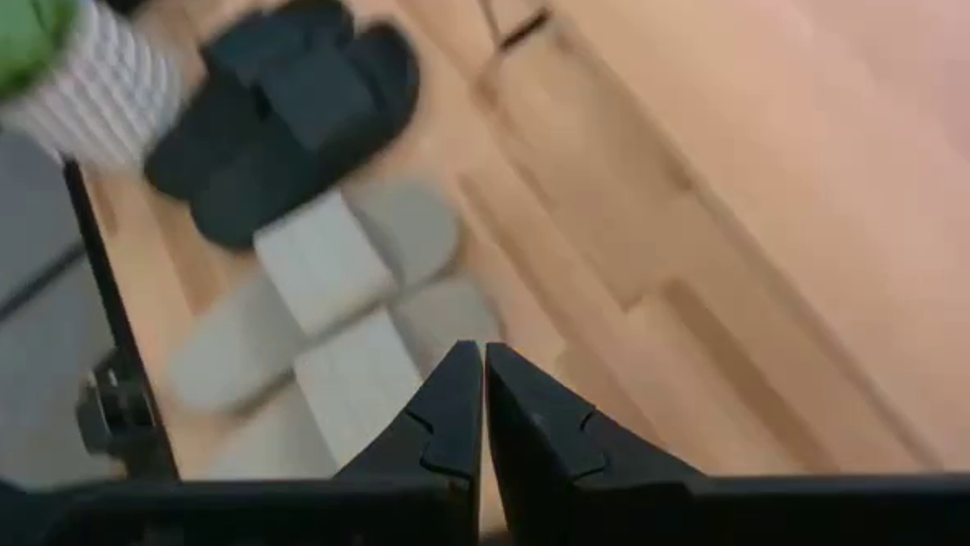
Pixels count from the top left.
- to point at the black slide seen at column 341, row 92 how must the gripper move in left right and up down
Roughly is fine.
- left 9cm and up 4cm
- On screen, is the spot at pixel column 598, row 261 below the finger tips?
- no
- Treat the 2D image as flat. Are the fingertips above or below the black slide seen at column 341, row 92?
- below
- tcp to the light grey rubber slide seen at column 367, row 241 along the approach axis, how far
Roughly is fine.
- 25cm
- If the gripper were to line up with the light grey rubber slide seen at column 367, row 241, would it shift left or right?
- left
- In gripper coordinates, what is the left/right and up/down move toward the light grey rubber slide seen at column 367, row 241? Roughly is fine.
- left 6cm and down 5cm
